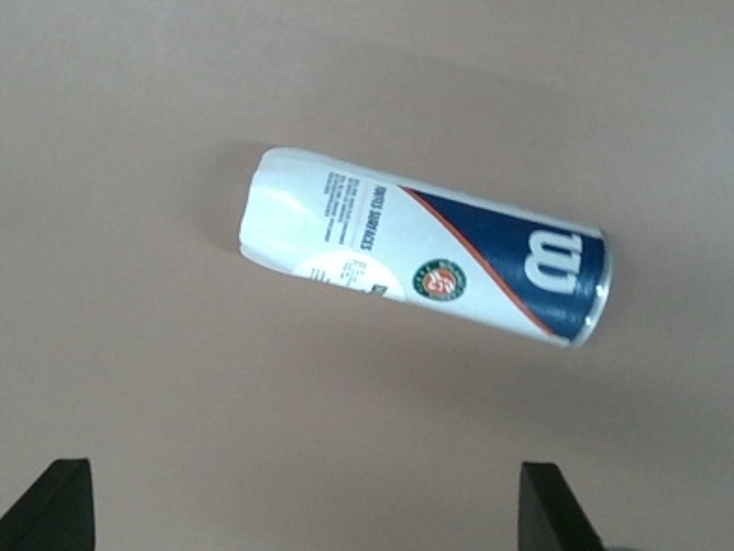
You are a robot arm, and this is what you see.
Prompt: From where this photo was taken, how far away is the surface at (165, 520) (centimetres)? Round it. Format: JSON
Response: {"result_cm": 52}

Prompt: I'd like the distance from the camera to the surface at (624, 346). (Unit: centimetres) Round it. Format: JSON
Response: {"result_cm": 50}

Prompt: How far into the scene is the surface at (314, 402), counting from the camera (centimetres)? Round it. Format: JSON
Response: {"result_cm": 51}

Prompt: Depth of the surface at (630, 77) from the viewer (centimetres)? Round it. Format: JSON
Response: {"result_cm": 46}

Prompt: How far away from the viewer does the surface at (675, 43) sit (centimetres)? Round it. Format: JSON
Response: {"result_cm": 46}

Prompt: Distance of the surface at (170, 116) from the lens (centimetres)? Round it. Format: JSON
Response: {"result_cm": 46}

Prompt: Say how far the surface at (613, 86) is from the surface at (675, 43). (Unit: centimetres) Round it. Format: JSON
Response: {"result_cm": 5}

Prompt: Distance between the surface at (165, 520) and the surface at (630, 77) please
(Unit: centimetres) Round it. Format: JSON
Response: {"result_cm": 44}

